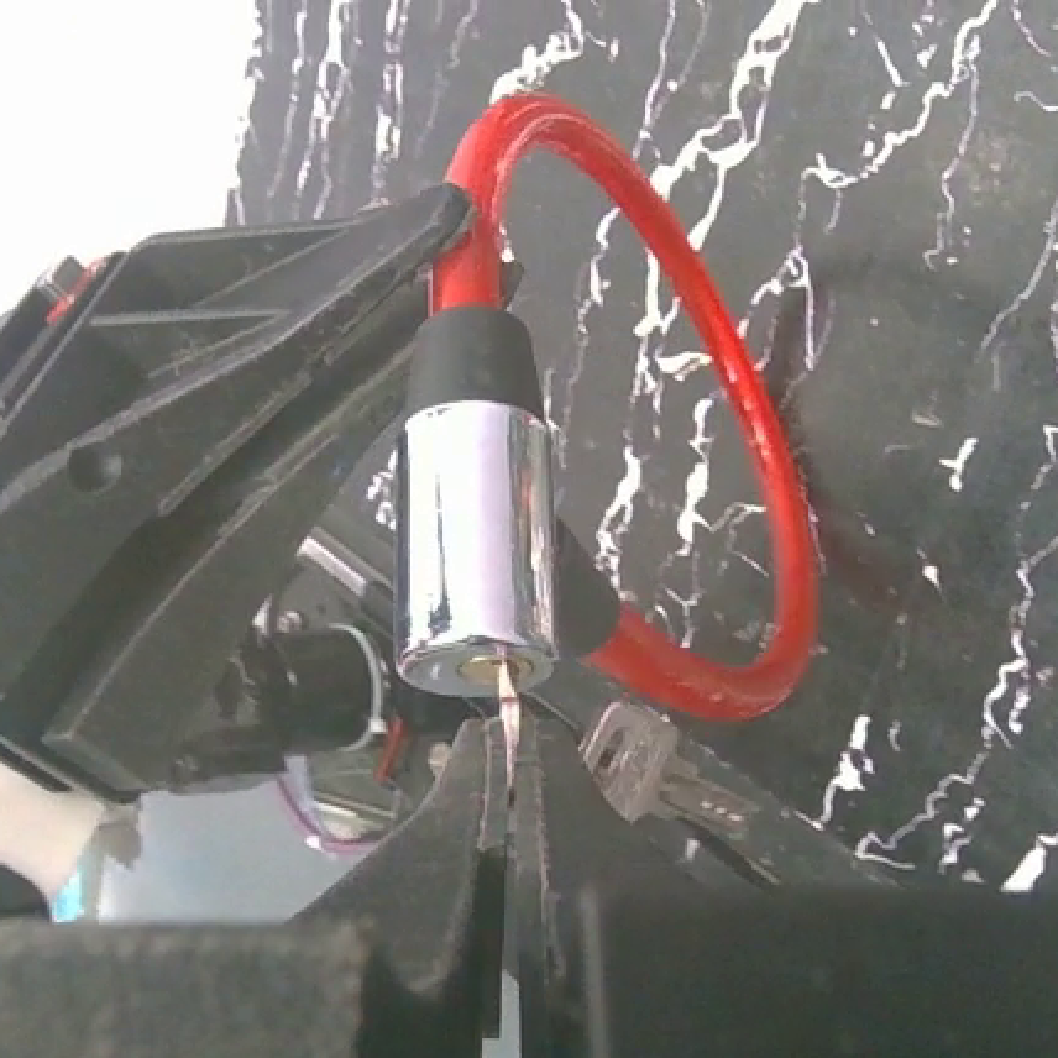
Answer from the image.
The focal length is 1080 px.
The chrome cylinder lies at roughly 0.16 meters from the camera.
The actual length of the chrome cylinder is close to 0.04 meters.
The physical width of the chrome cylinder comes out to 0.02 meters.
